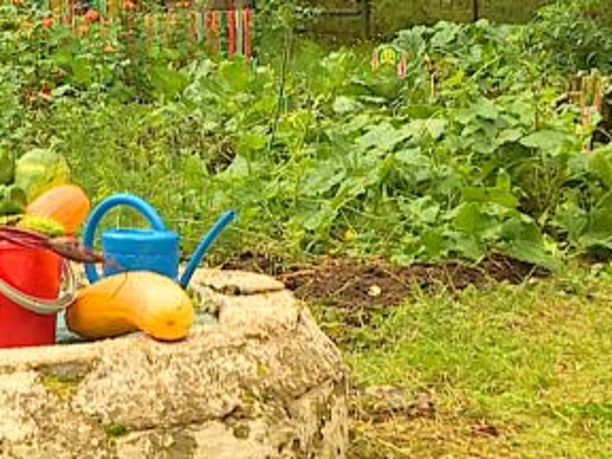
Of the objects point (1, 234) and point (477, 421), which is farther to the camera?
point (477, 421)

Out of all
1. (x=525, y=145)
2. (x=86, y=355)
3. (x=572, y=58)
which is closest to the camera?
(x=86, y=355)

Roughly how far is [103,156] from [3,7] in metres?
2.01

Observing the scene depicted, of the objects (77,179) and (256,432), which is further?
(77,179)

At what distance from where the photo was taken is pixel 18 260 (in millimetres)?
2999

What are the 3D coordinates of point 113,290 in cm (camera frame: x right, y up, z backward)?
(-40, -13, -304)

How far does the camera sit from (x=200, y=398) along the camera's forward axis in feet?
9.35

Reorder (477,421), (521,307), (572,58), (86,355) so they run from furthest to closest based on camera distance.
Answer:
1. (572,58)
2. (521,307)
3. (477,421)
4. (86,355)

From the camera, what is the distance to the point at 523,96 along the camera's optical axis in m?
6.45

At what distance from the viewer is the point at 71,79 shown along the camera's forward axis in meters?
7.60

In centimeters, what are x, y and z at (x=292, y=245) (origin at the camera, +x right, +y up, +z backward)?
(-5, -6, -555)

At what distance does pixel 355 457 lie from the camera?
354cm

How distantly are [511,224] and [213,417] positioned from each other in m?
2.87

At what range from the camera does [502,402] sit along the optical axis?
4.01m

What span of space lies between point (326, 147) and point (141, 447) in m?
3.73

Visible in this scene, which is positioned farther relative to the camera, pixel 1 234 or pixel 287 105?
pixel 287 105

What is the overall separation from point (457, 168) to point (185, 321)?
3.05 metres

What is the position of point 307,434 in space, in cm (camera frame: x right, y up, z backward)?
(0, -43, -303)

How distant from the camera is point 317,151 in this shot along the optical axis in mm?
6394

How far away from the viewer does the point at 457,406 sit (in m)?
3.99

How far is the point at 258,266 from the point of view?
541 centimetres

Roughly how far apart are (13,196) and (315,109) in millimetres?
3762

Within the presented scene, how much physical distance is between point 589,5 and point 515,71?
1.19 meters
